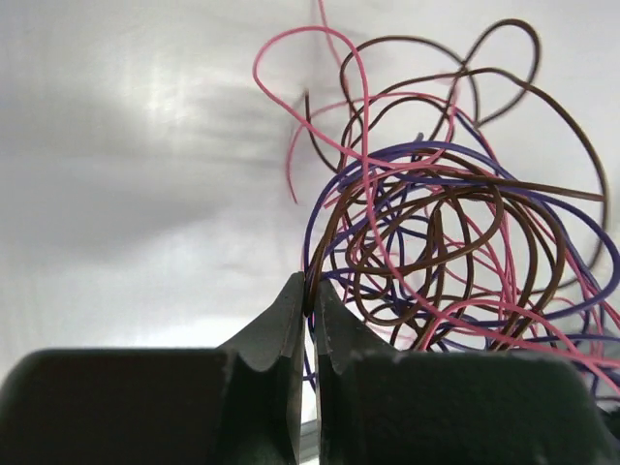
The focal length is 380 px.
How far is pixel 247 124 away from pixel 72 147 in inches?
2.59

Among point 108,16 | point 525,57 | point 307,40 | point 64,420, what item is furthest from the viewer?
point 525,57

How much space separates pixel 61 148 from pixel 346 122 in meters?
0.120

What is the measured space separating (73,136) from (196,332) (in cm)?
10.4

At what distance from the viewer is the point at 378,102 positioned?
0.610ft

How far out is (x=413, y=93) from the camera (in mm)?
191

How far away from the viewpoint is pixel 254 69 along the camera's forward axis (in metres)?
0.153

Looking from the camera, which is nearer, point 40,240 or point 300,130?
point 40,240

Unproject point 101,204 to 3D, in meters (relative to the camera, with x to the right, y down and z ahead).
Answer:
(-0.076, -0.014, 0.146)

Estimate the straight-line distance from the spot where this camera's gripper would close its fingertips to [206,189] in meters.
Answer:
0.056

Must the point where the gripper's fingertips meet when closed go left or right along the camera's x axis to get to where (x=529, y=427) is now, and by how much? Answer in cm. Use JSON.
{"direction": "right", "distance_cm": 1.9}

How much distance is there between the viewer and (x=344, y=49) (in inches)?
6.61

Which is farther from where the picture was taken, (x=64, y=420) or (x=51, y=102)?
(x=51, y=102)

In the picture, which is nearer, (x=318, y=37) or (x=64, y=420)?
(x=64, y=420)

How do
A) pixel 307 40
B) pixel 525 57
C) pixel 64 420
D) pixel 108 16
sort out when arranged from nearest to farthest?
pixel 64 420, pixel 108 16, pixel 307 40, pixel 525 57

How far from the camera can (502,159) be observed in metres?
0.245

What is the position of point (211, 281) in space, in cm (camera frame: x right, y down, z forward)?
(-4.2, 2.0, 18.1)

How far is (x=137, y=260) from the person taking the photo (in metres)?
0.161

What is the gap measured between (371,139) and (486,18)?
0.094 metres

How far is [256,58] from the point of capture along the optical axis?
151mm

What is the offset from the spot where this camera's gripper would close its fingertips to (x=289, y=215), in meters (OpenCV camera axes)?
(-0.003, -0.029, 0.037)

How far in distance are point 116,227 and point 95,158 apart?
2.8 cm

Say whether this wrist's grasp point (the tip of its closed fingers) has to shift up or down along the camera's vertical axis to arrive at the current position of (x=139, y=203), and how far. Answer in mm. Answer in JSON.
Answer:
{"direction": "up", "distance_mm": 32}

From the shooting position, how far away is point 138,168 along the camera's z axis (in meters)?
0.147

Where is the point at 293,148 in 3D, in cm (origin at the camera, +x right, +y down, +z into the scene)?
(-0.3, -4.2, 17.4)

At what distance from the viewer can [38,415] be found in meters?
0.029

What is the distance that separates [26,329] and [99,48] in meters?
0.111
